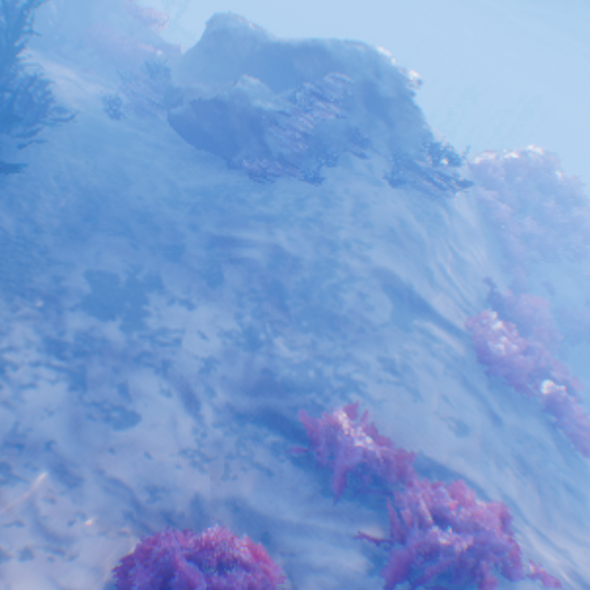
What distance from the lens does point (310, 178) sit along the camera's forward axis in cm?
1306

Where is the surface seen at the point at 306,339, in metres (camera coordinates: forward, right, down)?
(10.80, 0.12, 0.70)

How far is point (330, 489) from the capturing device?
876cm

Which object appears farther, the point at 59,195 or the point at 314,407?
the point at 59,195

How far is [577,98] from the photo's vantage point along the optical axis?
79.3 meters

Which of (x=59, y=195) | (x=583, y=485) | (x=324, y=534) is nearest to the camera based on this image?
(x=324, y=534)

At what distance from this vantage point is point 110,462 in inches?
312

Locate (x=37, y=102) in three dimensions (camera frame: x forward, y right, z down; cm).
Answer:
(1357, -607, -454)

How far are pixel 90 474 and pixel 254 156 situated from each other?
7.97 meters

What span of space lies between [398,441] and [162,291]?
438cm

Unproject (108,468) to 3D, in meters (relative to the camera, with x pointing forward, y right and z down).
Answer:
(7.84, -2.37, 2.13)

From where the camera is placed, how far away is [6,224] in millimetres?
9614

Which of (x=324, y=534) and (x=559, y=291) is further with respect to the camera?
(x=559, y=291)

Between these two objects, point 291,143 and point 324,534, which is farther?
point 291,143

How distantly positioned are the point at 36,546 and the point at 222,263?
5.85 meters

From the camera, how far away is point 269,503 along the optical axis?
8297 mm

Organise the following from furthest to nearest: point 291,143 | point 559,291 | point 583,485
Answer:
point 559,291, point 291,143, point 583,485

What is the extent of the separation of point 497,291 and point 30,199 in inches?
425

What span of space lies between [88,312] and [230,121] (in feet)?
20.9

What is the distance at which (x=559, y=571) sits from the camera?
9382 mm

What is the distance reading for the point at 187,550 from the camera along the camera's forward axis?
6.73 meters

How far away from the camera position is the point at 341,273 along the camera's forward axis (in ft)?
39.3

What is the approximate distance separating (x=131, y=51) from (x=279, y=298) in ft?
42.3
